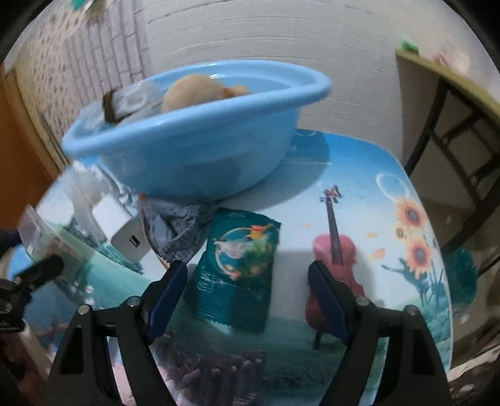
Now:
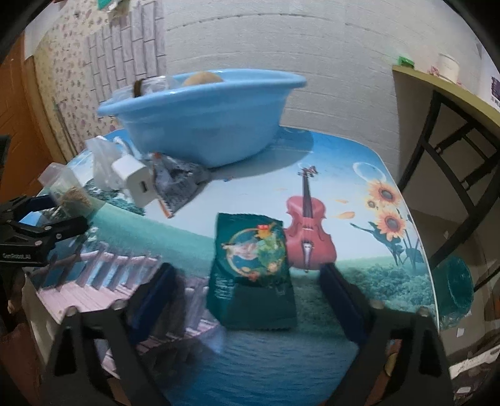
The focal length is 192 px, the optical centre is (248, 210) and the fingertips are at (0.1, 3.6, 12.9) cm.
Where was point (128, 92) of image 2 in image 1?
[99, 110]
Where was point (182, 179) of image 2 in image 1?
[184, 231]
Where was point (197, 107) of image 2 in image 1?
[192, 137]
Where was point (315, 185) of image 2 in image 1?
[341, 215]
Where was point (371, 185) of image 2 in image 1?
[397, 205]
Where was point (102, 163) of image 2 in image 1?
[80, 206]
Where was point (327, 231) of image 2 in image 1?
[358, 281]
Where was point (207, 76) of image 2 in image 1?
[199, 84]
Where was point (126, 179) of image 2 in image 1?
[111, 239]
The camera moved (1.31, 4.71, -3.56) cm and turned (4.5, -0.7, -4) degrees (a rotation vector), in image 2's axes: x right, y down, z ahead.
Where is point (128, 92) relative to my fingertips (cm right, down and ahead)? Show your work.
In image 1: (99, 110)
Lens distortion: too large to triangulate
Estimated depth ~ 15.8 cm
Right of the camera ~ -13.7 cm
Down from the camera ~ -13.6 cm
Offset = (right, down, depth) - fingertips = (-13.7, -13.6, 15.8) - (0.1, 3.6, 12.9) = (-13.8, -17.2, 2.9) cm
Between the fingers? no
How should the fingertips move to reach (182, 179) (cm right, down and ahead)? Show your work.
In image 1: (184, 231)
Lens distortion: small
Without the rotation = (184, 231) rotated by (-4.5, 0.7, 4) degrees = (184, 242)
Disparity in y = 242 - 179 = 63 px
Pixels from centre = 242 - 210 = 32 px
Depth = (focal length * move down - pixels from centre * move ahead) / disparity = (192 * 4.71 - 32 * (-3.56)) / 63 = (904.32 - (-113.92)) / 63 = 1018.24 / 63 = 16.2 cm
Right of the camera ~ -5.8 cm
Down from the camera ~ -2.8 cm
Offset = (right, down, depth) - fingertips = (-5.8, -2.8, 16.2) - (0.1, 3.6, 12.9) = (-5.9, -6.4, 3.3) cm
Between the fingers? no
